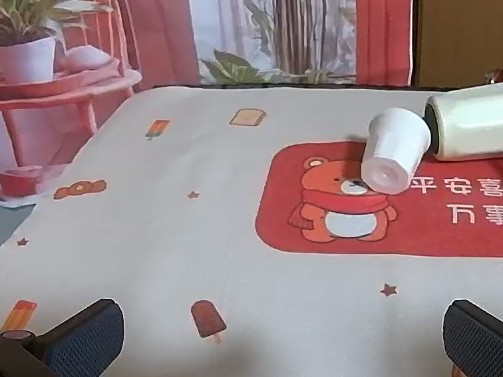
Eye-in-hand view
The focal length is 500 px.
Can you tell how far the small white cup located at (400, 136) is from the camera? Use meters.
About 0.447 meters

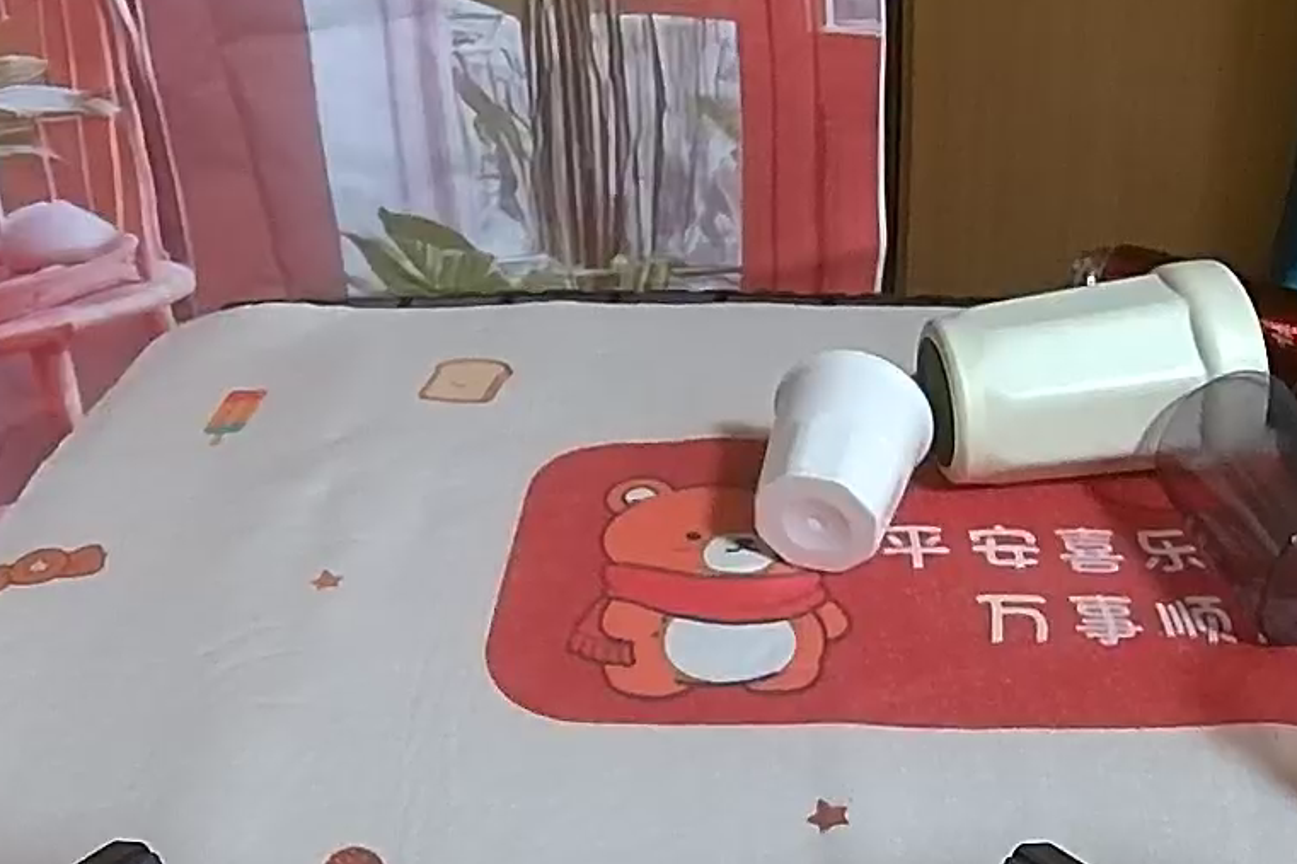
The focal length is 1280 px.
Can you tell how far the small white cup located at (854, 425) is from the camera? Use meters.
About 0.449 meters

